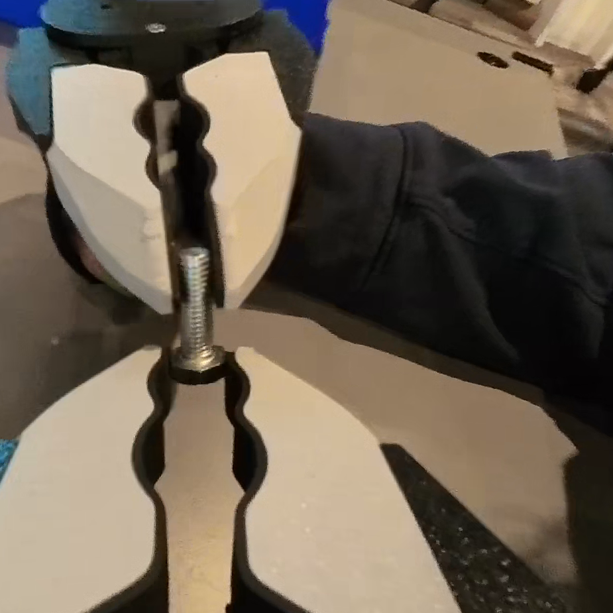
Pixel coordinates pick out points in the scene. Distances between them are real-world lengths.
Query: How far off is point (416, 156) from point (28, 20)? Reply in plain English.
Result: Approximately 303 mm.
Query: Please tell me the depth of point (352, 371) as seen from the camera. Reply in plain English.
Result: It's roughly 261 mm from the lens.
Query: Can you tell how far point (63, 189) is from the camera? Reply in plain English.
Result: Maybe 129 mm.
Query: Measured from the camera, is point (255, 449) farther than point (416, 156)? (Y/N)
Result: N
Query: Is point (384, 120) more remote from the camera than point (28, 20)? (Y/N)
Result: Y
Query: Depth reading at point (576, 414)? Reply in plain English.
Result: Depth: 296 mm.
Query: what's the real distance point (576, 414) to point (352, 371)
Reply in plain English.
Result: Straight line: 119 mm.
